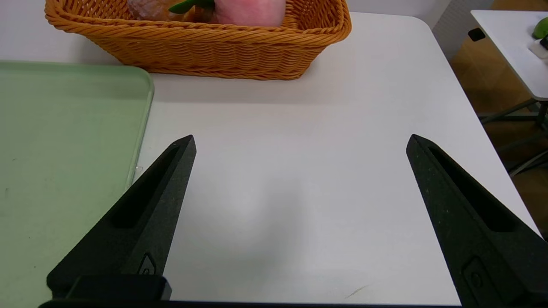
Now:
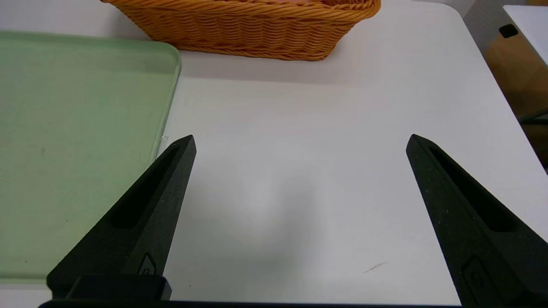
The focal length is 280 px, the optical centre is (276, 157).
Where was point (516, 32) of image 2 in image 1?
[484, 36]
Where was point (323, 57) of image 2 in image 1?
[298, 76]
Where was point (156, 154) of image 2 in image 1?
[130, 187]
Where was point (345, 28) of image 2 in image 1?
[318, 50]
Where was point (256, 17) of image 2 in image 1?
[228, 43]
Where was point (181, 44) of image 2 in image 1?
[153, 67]
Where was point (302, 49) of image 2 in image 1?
[277, 69]
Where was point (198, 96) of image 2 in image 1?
[172, 122]
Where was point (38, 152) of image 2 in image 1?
[0, 192]
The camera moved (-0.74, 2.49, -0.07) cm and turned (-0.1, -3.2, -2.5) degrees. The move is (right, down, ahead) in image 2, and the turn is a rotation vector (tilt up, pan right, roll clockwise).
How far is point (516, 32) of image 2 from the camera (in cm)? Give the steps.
Same point in image 1: (484, 36)
Lens distortion: small
Corrected for the turn = (484, 36) rotated by (0.1, 3.2, 2.5) degrees = (515, 40)
Parallax in y = 40 - 32 = 8 px, too small to triangulate
Estimated depth ≈ 95.8 cm
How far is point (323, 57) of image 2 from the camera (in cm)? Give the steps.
Same point in image 1: (298, 76)
Lens distortion: small
Corrected for the turn = (298, 76) rotated by (0.1, 3.2, 2.5) degrees = (317, 76)
Parallax in y = 76 - 57 = 19 px
Pixels from centre = 76 - 157 = -81 px
Depth = (focal length * move down - pixels from centre * move ahead) / parallax = (280 * 2.49 - (-81) * (-0.07)) / 19 = (697.2 - 5.67) / 19 = 691.53 / 19 = 36.4 cm
